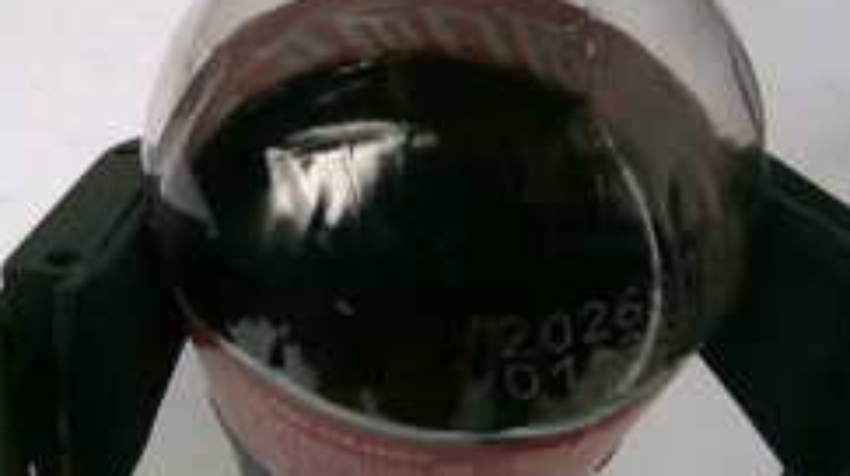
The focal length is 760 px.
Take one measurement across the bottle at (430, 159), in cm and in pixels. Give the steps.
Actual span ≈ 6.7 cm
Edge pixels: (144, 138), (762, 185)
Apparent span = √((762 − 144)² + (185 − 138)²) = 620 px
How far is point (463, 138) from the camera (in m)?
0.065
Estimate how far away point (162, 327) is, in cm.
9.2
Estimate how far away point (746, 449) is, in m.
0.202
